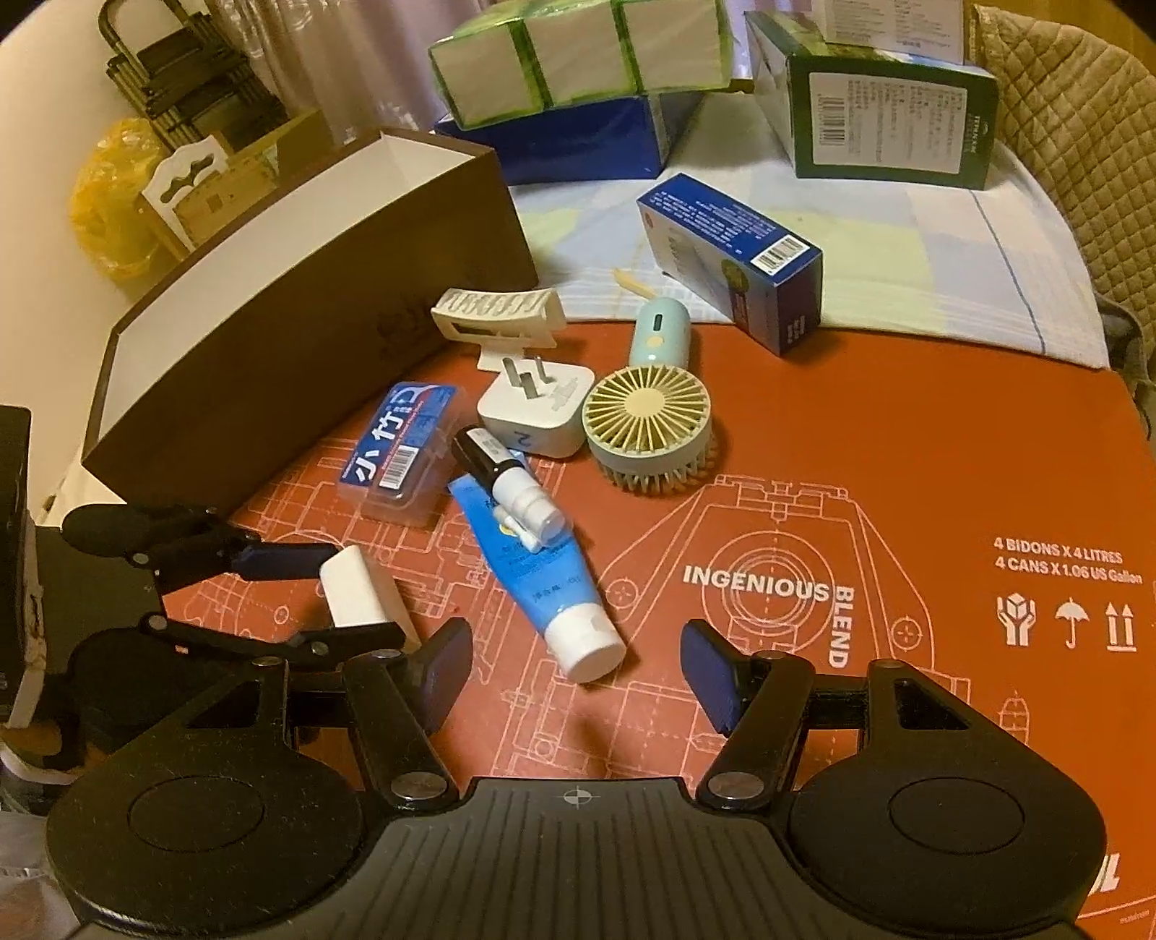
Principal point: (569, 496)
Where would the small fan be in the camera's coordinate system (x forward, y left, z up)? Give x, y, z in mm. 250, -33, 39
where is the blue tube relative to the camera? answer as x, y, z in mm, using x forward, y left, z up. 228, 11, -37
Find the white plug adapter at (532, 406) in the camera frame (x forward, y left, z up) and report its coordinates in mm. 281, 24, 49
